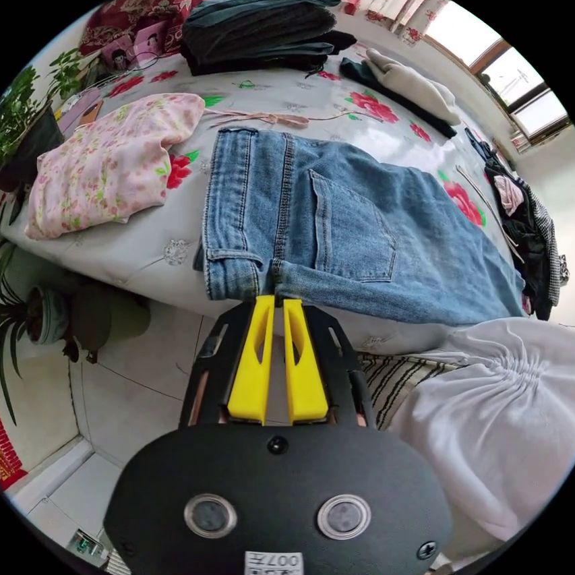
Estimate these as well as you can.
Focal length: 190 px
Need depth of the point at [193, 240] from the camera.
The scene depth at the point at [193, 240] is 206 millimetres.

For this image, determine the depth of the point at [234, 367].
The camera sees the point at [234, 367] at a depth of 73 millimetres.

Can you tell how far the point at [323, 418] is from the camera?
The point at [323, 418] appears at a camera distance of 58 millimetres.

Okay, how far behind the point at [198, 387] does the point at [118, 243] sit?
Compared with the point at [198, 387], the point at [118, 243] is farther from the lens by 126 millimetres.

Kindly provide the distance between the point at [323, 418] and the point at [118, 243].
The direct distance between the point at [323, 418] and the point at [118, 243] works out to 293 millimetres.

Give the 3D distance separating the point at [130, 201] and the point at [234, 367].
As the crow flies, the point at [130, 201] to the point at [234, 367] is 239 millimetres.

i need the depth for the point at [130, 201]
The depth of the point at [130, 201] is 170 millimetres.

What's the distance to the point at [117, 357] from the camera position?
The z-distance from the camera to the point at [117, 357] is 788 millimetres.

